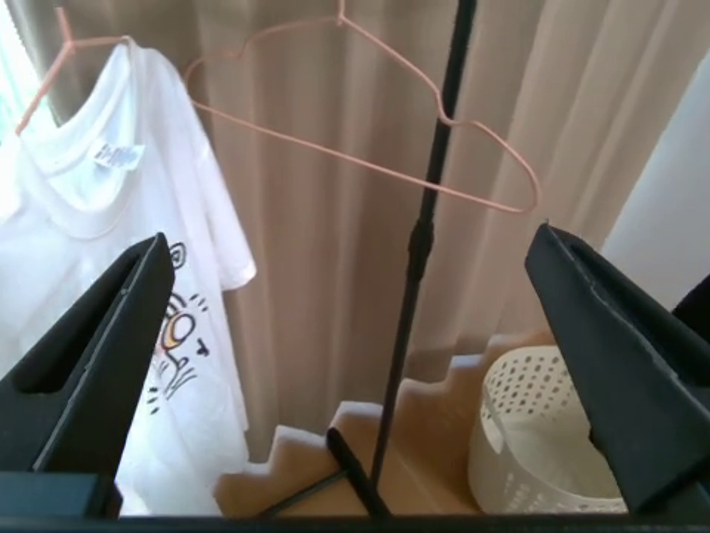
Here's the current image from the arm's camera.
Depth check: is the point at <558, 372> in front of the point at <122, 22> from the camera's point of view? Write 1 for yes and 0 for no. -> 0
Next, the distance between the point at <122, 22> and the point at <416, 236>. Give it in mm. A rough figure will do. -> Looks like 448 mm.
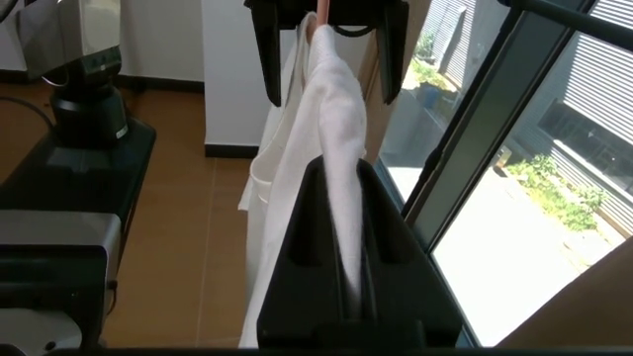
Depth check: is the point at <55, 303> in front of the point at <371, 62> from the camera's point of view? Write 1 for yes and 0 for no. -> 1
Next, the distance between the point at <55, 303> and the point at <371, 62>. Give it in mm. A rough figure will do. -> Looks like 1352 mm.
